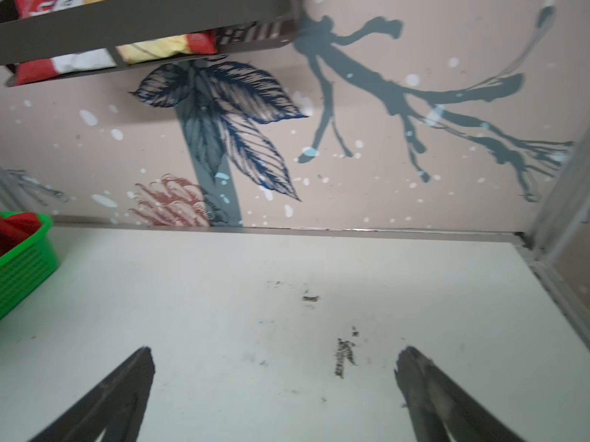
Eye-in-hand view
what depth is the spot at pixel column 285, row 185 at
Use inches. Number only.
20.3
what depth is the spot at pixel column 537, row 379 at
Use inches. Number only.
12.0
what depth is the spot at pixel column 284, row 306 at
Use inches. Number only.
15.6
